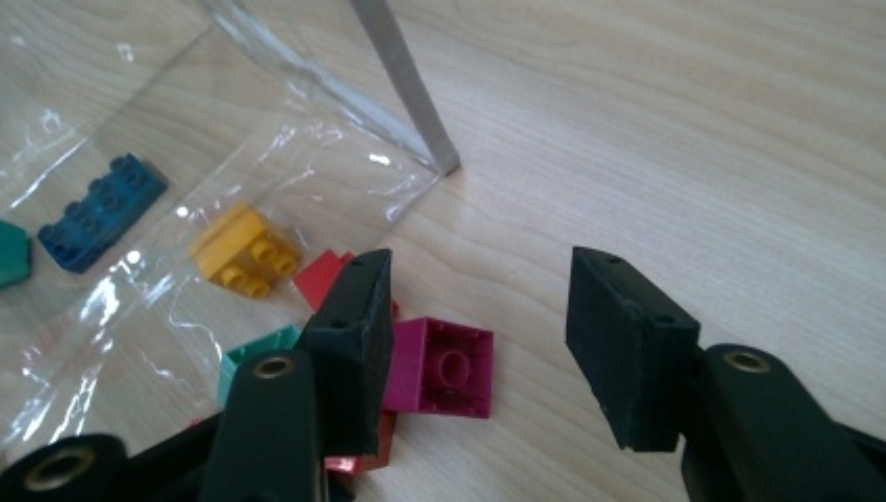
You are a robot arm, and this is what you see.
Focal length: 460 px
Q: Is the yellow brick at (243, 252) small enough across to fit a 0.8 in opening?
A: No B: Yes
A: A
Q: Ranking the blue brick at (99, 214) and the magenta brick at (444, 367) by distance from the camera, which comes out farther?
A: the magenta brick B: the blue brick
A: B
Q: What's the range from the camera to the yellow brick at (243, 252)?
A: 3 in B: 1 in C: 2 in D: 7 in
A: D
